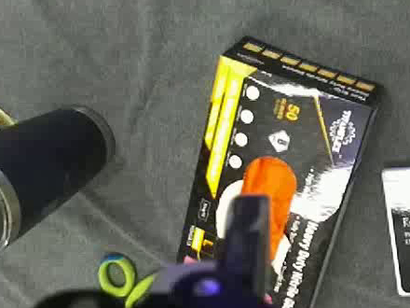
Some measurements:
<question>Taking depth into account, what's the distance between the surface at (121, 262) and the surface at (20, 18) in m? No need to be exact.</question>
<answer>0.27 m</answer>
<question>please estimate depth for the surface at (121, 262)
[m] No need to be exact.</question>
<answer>0.78 m</answer>
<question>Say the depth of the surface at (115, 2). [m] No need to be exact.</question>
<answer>0.67 m</answer>
